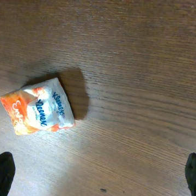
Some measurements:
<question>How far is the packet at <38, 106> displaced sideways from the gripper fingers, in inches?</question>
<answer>2.3 inches to the left</answer>
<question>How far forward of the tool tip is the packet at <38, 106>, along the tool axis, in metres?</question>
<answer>0.077 metres</answer>
